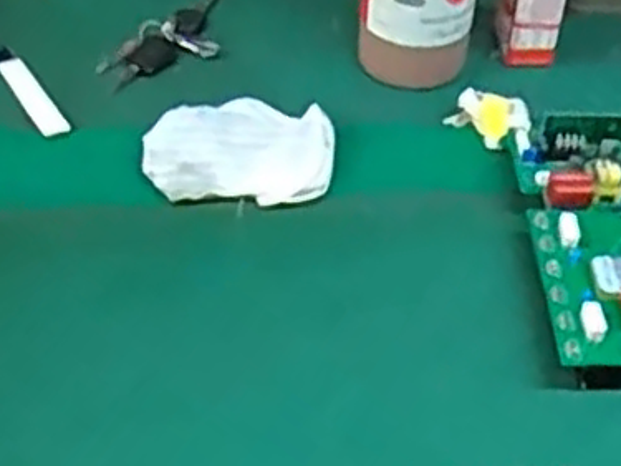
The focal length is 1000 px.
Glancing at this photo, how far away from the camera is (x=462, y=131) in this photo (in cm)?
77.9

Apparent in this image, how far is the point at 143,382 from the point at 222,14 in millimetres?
417

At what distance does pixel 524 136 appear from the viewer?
72.9 centimetres

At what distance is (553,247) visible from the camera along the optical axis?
642 millimetres

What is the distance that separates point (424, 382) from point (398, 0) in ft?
1.046

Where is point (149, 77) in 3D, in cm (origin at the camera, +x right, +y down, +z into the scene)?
(-12.8, -12.3, 81.9)

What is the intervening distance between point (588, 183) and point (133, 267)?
30.6cm

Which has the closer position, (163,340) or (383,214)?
(163,340)

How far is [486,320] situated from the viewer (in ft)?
2.067

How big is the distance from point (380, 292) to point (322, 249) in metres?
0.054

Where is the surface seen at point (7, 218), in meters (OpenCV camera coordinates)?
(-0.205, -0.009, 0.685)

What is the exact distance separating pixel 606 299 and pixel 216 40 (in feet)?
1.353

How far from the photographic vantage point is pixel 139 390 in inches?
22.09

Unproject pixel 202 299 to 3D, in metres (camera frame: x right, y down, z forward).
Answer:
(-0.067, 0.042, 0.623)

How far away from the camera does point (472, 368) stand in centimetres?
60.0

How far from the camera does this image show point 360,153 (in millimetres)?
758

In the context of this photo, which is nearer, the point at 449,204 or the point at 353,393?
the point at 353,393

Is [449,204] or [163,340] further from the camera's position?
[449,204]

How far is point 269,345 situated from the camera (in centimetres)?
59.1

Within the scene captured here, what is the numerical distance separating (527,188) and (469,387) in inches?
6.68

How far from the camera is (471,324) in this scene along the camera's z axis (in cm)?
62.9
